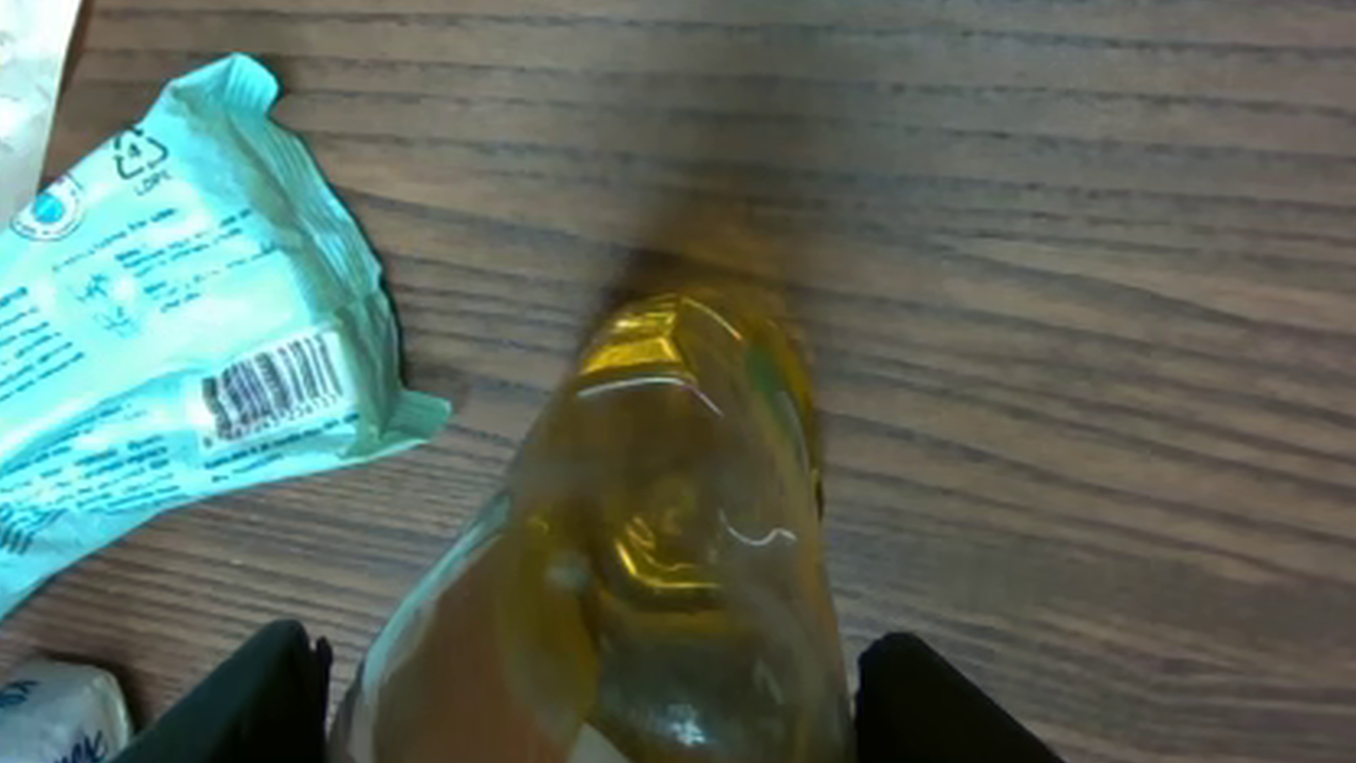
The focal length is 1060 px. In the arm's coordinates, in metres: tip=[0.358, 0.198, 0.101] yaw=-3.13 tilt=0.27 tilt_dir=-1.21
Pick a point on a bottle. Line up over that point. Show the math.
Bottle: pixel (598, 725)
Going straight down, the gripper lands at: (617, 683)
Gap right in the picture ≈ 0.000 m
Gap up in the picture ≈ 0.004 m
Picture right, in the arm's axes = (cos(yaw), sin(yaw)) = (cos(-3.13), sin(-3.13)) = (-1.000, -0.012)
Picture up, in the arm's axes = (-sin(yaw), cos(yaw)) = (0.012, -1.000)
Move = gap right × picture right + gap up × picture up = 0.000 × (-1.000, -0.012) + 0.004 × (0.012, -1.000) = (0.000, -0.004) m
New position = tip + move = (0.358, 0.198) + (0.000, -0.004) = (0.358, 0.194) m
Length of the move = √(0.000² + (-0.004)²) = 0.004 m
Already lined up (within 0.02 m)? 0.004 < 0.02, so yes
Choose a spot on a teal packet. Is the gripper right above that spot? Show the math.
Teal packet: pixel (96, 370)
Going straight down, the gripper lands at: (617, 683)
Gap right in the picture ≈ -0.101 m
Gap up in the picture ≈ 0.005 m
Picture right, in the arm's axes = (cos(yaw), sin(yaw)) = (cos(-3.13), sin(-3.13)) = (-1.000, -0.012)
Picture up, in the arm's axes = (-sin(yaw), cos(yaw)) = (0.012, -1.000)
Move = gap right × picture right + gap up × picture up = -0.101 × (-1.000, -0.012) + 0.005 × (0.012, -1.000) = (0.101, -0.004) m
New position = tip + move = (0.358, 0.198) + (0.101, -0.004) = (0.459, 0.194) m
Length of the move = √(0.101² + (-0.004)²) = 0.101 m
Lined up (within 0.02 m)? 0.101 ≥ 0.02, so no
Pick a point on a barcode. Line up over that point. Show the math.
Barcode: pixel (278, 386)
Going straight down, the gripper lands at: (617, 683)
Gap right in the picture ≈ -0.070 m
Gap up in the picture ≈ 0.002 m
Picture right, in the arm's axes = (cos(yaw), sin(yaw)) = (cos(-3.13), sin(-3.13)) = (-1.000, -0.012)
Picture up, in the arm's axes = (-sin(yaw), cos(yaw)) = (0.012, -1.000)
Move = gap right × picture right + gap up × picture up = -0.070 × (-1.000, -0.012) + 0.002 × (0.012, -1.000) = (0.070, -0.001) m
New position = tip + move = (0.358, 0.198) + (0.070, -0.001) = (0.428, 0.197) m
Length of the move = √(0.070² + (-0.001)²) = 0.070 m
Already lined up (within 0.02 m)? 0.070 ≥ 0.02, so no
